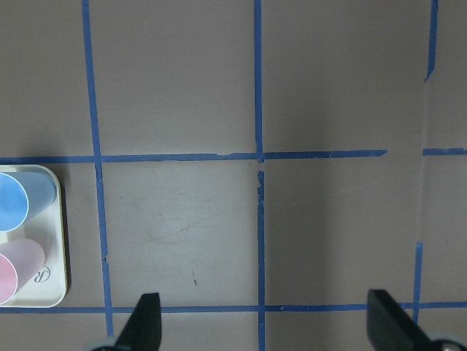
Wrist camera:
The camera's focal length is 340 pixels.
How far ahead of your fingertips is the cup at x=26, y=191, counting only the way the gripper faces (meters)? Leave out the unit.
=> 0.264
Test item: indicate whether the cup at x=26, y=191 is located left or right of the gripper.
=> left
